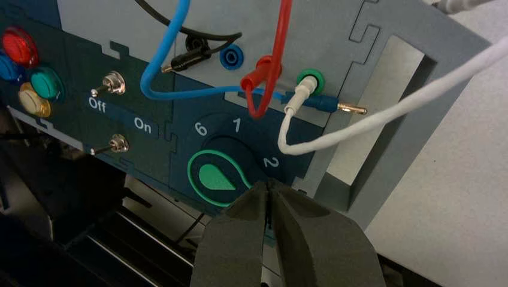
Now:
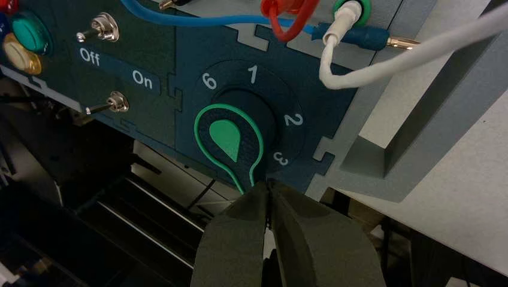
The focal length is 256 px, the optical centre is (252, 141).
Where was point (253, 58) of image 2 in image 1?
[236, 112]
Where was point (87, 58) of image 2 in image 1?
[95, 106]
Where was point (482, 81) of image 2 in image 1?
[408, 136]
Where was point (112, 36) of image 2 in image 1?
[119, 90]
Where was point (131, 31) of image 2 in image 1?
[136, 86]
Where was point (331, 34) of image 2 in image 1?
[289, 108]
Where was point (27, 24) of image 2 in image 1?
[44, 77]
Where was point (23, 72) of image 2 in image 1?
[33, 115]
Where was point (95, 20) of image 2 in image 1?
[106, 77]
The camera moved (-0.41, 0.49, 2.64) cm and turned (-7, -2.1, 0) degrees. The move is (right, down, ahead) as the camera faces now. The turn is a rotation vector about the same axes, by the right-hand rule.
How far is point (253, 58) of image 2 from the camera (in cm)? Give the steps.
Same point in image 1: (236, 112)
Lens distortion: small
Corrected for the turn = (236, 112) rotated by (7, 2.1, 0) degrees = (245, 80)
Disparity in y = 80 - 58 = 22 px
Pixels from centre = 80 - 141 = -61 px
Depth = (focal length * move down - pixels from centre * move ahead) / disparity = (256 * 0.49 - (-61) * 2.64) / 22 = (125.44 - (-161.04)) / 22 = 286.48 / 22 = 13.0 cm
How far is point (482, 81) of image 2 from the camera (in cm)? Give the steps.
Same point in image 1: (408, 136)
Lens distortion: small
Corrected for the turn = (408, 136) rotated by (7, 2.1, 0) degrees = (423, 104)
Disparity in x = 423 - 482 = -59 px
Pixels from centre = 423 - 252 = 171 px
Depth = (focal length * move right - pixels from centre * move ahead) / disparity = (256 * (-0.41) - 171 * 2.64) / (-59) = (-104.96 - 451.44) / (-59) = -556.4 / (-59) = 9.4 cm
